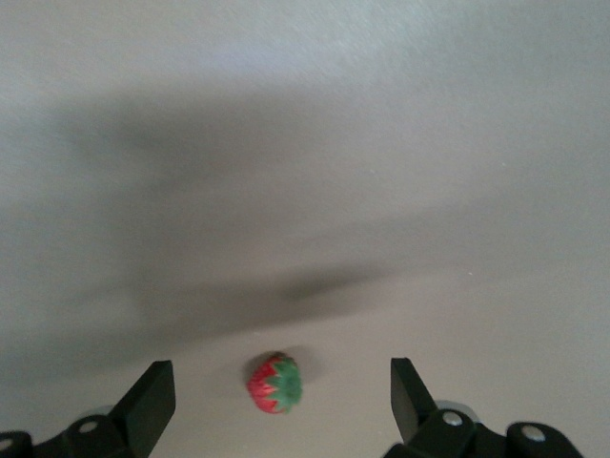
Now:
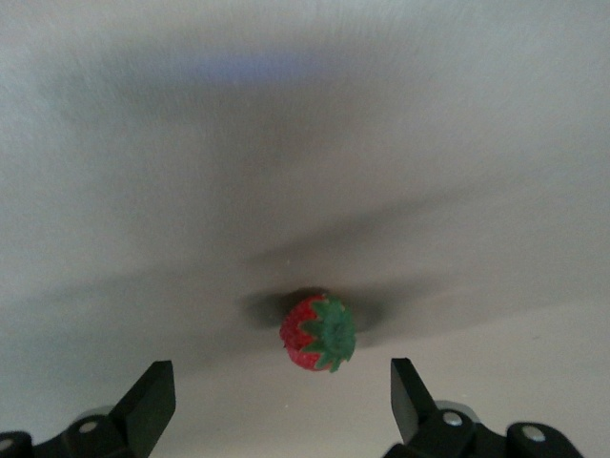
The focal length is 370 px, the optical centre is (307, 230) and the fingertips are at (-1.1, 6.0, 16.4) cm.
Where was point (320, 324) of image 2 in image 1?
[278, 378]
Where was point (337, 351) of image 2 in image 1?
[290, 399]
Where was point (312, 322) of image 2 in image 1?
[272, 377]
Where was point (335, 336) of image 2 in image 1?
[288, 387]
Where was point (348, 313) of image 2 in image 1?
[297, 370]
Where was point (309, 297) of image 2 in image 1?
[270, 358]
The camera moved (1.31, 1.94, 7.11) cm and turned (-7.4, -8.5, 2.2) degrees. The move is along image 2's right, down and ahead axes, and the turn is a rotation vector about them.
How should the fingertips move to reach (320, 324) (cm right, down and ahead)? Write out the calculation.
Same point in image 1: (278, 378)
Lens distortion: small
Corrected for the turn = (278, 378) rotated by (7.4, 8.5, -2.2) degrees = (338, 325)
Parallax in x = 338 - 320 = 18 px
Pixels from centre = 338 - 307 = 31 px
Depth = (focal length · move right - pixels from centre · move ahead) / parallax = (370 · 1.31 - 31 · 7.11) / 18 = (484.7 - 220.41) / 18 = 264.29 / 18 = 14.7 cm
Right of the camera = (x - centre x) · depth / focal length = (320 - 307) · 14.7 / 370 = 0.5 cm
Down from the camera = (y - centre y) · depth / focal length = (324 - 230) · 14.7 / 370 = 3.7 cm
From the fingertips = (right, down, depth) - fingertips = (0.5, 3.7, 14.7) - (-1.1, 6.0, 16.4) = (1.6, -2.3, -1.7) cm
Between the fingers? no
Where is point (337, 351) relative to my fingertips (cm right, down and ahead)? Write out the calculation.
Same point in image 1: (290, 399)
Lens distortion: small, but the shift is too small to rely on once the turn is undone
Depth by eye ≈ 15.7 cm
Right of the camera = (x - centre x) · depth / focal length = (337 - 307) · 15.7 / 370 = 1.3 cm
Down from the camera = (y - centre y) · depth / focal length = (351 - 230) · 15.7 / 370 = 5.1 cm
From the fingertips = (right, down, depth) - fingertips = (1.3, 5.1, 15.7) - (-1.1, 6.0, 16.4) = (2.4, -0.9, -0.7) cm
Between the fingers? maybe
